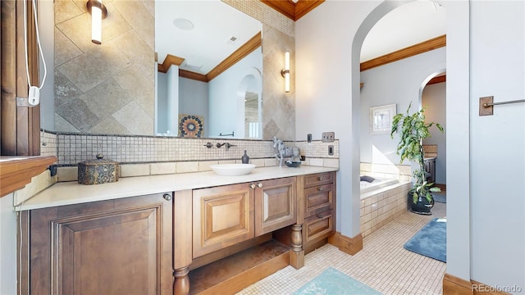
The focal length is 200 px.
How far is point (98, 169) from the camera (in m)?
1.14
